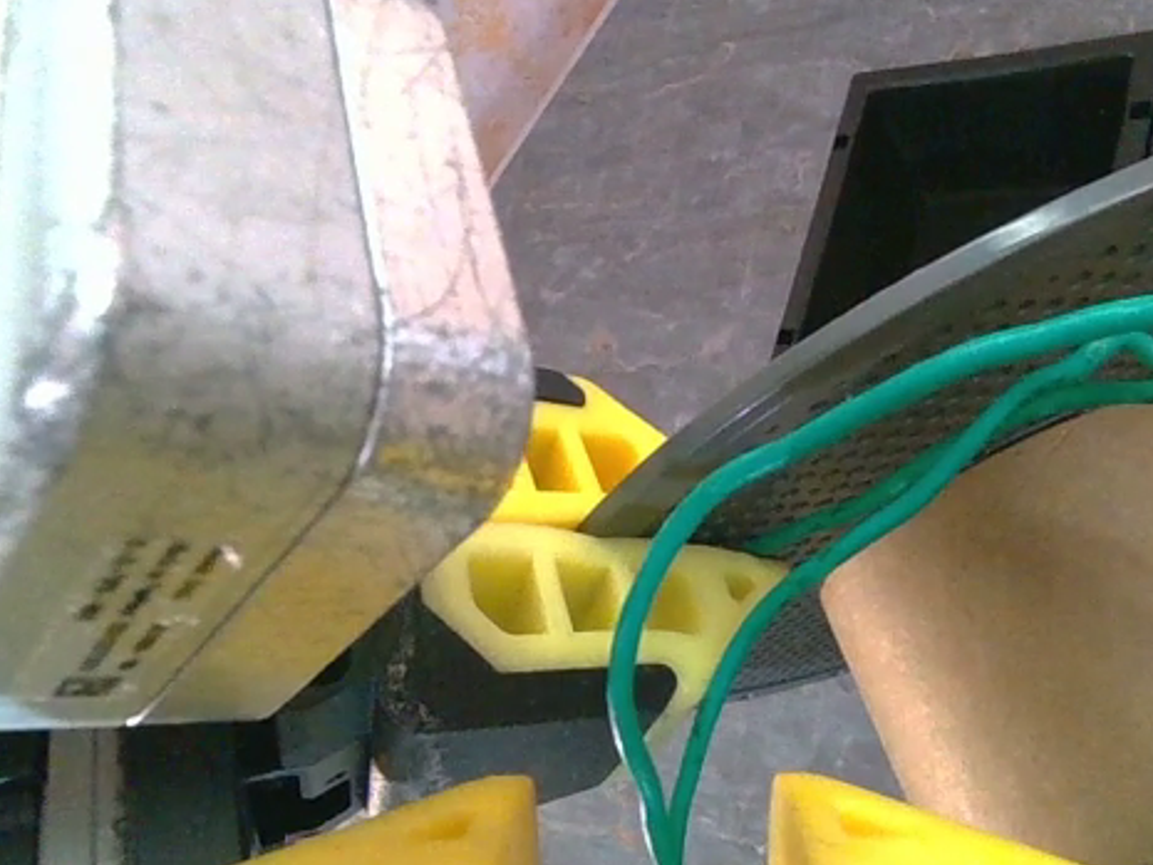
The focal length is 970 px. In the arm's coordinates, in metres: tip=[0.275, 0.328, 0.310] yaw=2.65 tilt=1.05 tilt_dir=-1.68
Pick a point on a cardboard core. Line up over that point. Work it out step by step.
Cardboard core: pixel (1141, 648)
Spot straight below the gripper: (656, 819)
Gap right in the image ≈ 0.040 m
Gap up in the image ≈ 0.026 m
Image right, in the arm's axes = (cos(yaw), sin(yaw)) = (cos(2.65), sin(2.65)) = (-0.882, 0.472)
Image up, in the arm's axes = (-sin(yaw), cos(yaw)) = (-0.472, -0.882)
Move = gap right · image right + gap up · image up = 0.040 · (-0.882, 0.472) + 0.026 · (-0.472, -0.882) = (-0.048, -0.004) m
New position = tip + move = (0.275, 0.328) + (-0.048, -0.004) = (0.227, 0.324) m
Distance to move = √((-0.048)² + (-0.004)²) = 0.048 m
Lined up before the move (within 0.02 m)? 0.048 ≥ 0.02, so no
